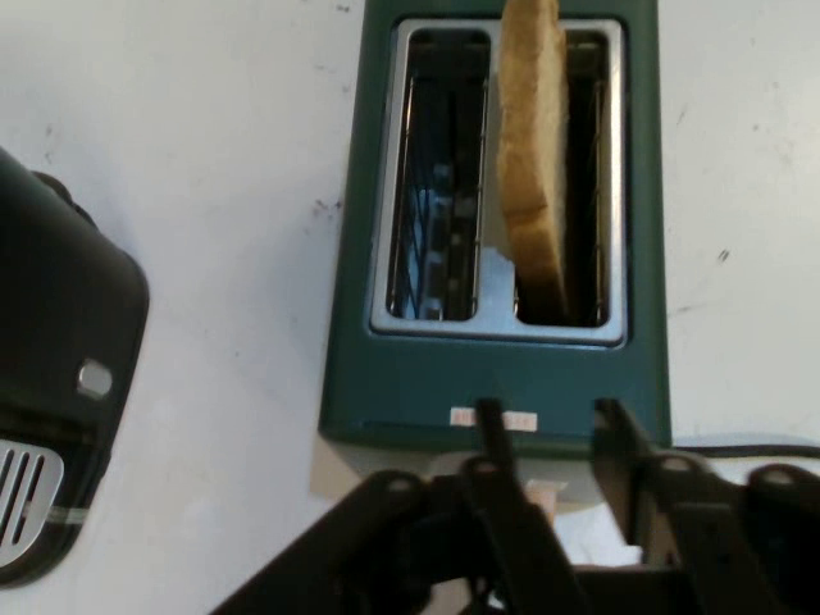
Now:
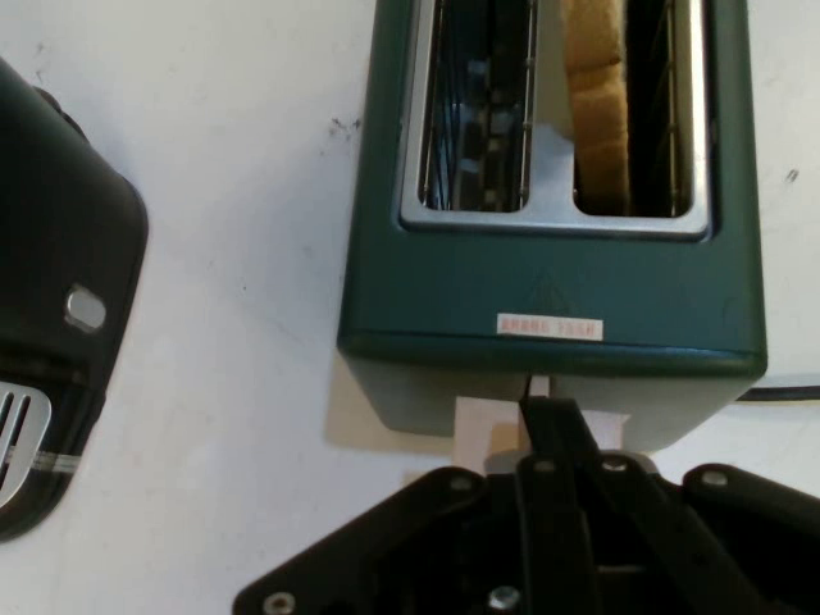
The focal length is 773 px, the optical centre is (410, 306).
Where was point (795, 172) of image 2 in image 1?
[725, 252]
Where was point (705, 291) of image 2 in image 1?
[619, 390]
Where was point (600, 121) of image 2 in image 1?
[532, 249]
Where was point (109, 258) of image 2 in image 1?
[116, 330]
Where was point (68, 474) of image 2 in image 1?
[78, 526]
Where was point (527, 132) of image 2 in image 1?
[478, 247]
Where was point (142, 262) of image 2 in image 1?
[144, 330]
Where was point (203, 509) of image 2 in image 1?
[199, 557]
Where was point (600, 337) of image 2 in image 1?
[534, 428]
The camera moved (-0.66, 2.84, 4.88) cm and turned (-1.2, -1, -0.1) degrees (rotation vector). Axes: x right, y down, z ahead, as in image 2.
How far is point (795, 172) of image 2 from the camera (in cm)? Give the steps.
Match in image 1: (725, 252)
Lens distortion: small
Corrected for the turn = (725, 252) rotated by (1.2, 1, 0.1) degrees = (742, 236)
Shift in y = 236 − 172 = 64 px
Pixels from centre = 236 − 306 = -70 px
Depth = (focal length × move down − pixels from centre × move ahead) ÷ shift = (773 × 2.84 − (-70) × 4.88) ÷ 64 = (2195.32 − (-341.6)) ÷ 64 = 2536.92 ÷ 64 = 39.6 cm
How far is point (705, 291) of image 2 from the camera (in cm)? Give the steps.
Match in image 1: (619, 390)
Lens distortion: small
Corrected for the turn = (619, 390) rotated by (1.2, 1, 0.1) degrees = (633, 374)
Shift in y = 374 − 291 = 83 px
Pixels from centre = 374 − 306 = 68 px
Depth = (focal length × move down − pixels from centre × move ahead) ÷ shift = (773 × 2.84 − 68 × 4.88) ÷ 83 = (2195.32 − 331.84) ÷ 83 = 1863.48 ÷ 83 = 22.5 cm
